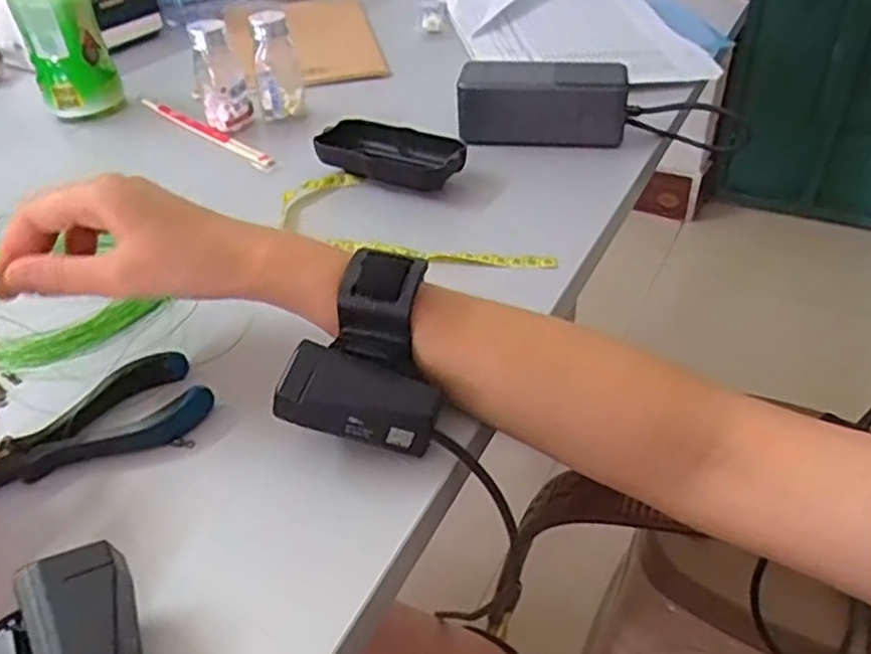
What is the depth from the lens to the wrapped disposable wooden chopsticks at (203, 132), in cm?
59.0
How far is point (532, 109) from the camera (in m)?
0.52
